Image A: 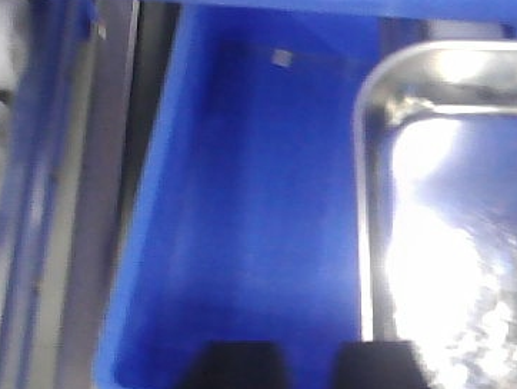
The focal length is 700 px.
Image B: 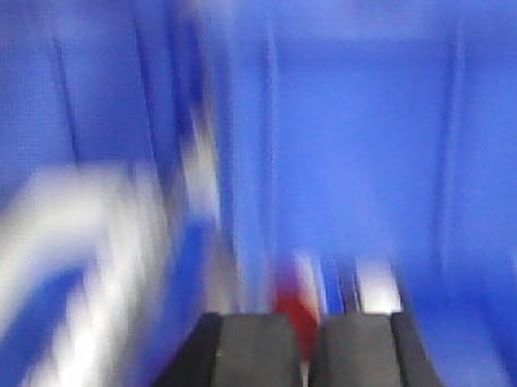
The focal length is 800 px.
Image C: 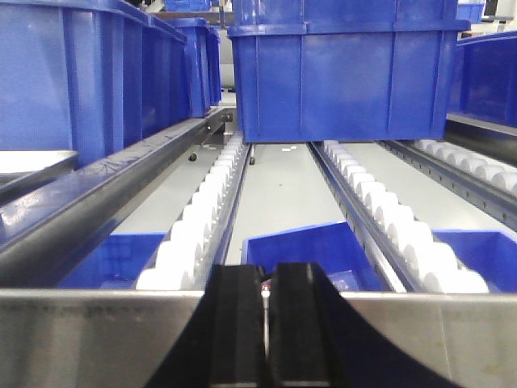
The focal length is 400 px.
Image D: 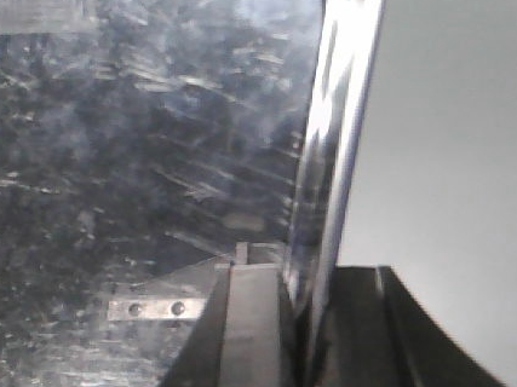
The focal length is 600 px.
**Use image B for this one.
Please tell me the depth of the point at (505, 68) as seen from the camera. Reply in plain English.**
Relative to the camera, the point at (505, 68) sits at a depth of 44.6 centimeters.

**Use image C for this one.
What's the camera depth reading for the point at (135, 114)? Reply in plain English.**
The camera depth at the point at (135, 114) is 49.5 centimeters.

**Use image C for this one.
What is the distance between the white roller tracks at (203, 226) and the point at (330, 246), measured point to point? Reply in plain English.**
The distance from the white roller tracks at (203, 226) to the point at (330, 246) is 67.2 centimeters.

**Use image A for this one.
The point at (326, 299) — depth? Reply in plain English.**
The point at (326, 299) appears at a camera distance of 68.0 centimeters.

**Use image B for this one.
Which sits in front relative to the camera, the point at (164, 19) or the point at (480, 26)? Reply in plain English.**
Between the point at (480, 26) and the point at (164, 19), the nearer to the camera turns out to be the point at (480, 26).

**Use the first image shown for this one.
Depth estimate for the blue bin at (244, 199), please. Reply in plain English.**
The camera is separated from the blue bin at (244, 199) by 75.6 centimeters.

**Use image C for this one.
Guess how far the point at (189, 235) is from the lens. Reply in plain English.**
Along the camera's viewing axis, the point at (189, 235) is 27.3 centimeters out.

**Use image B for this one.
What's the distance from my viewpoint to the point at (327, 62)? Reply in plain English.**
Along the camera's viewing axis, the point at (327, 62) is 44.4 centimeters out.

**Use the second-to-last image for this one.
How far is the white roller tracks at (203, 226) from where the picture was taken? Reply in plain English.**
The camera is separated from the white roller tracks at (203, 226) by 29.1 centimeters.

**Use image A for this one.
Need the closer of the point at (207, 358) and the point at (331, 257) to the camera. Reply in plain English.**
Between the point at (331, 257) and the point at (207, 358), the nearer to the camera turns out to be the point at (207, 358).

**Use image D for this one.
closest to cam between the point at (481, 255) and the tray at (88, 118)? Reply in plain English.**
Comparing how far the point at (481, 255) and the tray at (88, 118) are from the camera, the nearer is the tray at (88, 118).

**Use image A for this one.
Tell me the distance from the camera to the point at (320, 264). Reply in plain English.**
The distance from the camera to the point at (320, 264) comes out to 70.3 centimeters.

